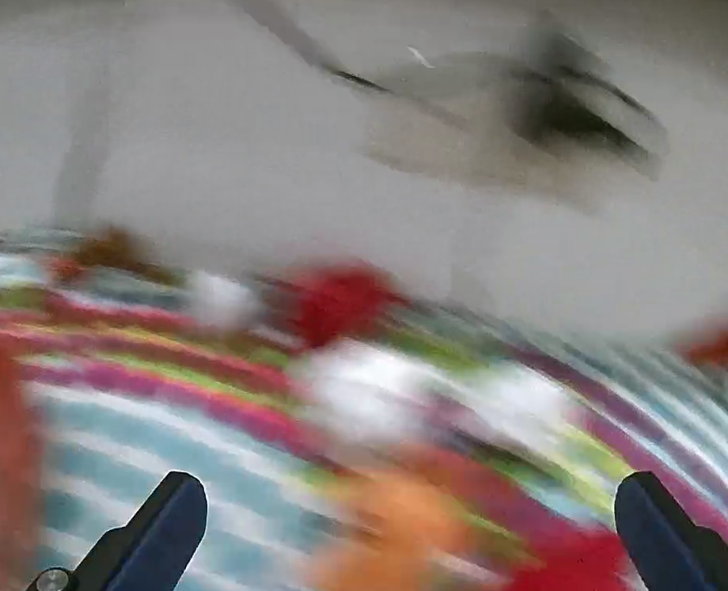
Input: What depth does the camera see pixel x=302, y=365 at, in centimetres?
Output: Looks like 32.0 centimetres.
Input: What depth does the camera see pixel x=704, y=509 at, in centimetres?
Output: Looks like 23.1 centimetres.
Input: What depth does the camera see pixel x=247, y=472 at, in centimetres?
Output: Looks like 24.1 centimetres.
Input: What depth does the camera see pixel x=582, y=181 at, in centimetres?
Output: Looks like 33.2 centimetres.
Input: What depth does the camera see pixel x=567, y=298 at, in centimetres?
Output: Looks like 38.3 centimetres.
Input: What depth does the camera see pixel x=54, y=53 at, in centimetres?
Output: Looks like 33.6 centimetres.
